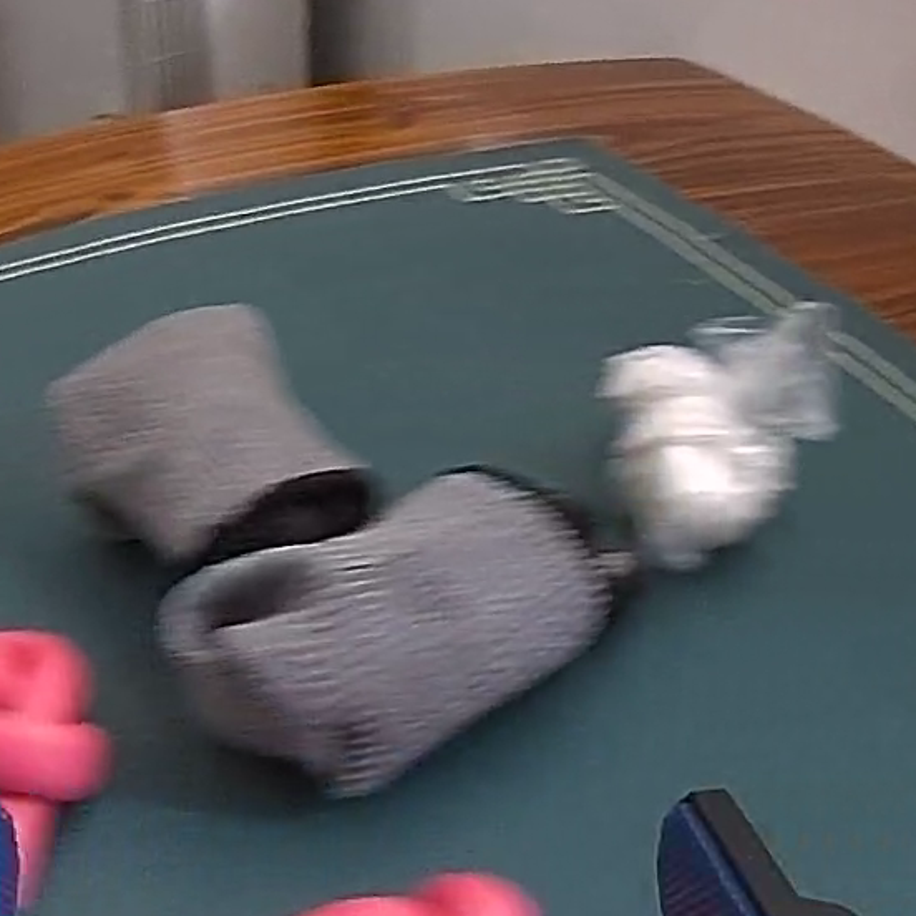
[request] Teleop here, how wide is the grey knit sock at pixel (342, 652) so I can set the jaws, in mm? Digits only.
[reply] 49
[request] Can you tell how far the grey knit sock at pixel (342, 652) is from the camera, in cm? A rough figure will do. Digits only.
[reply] 21
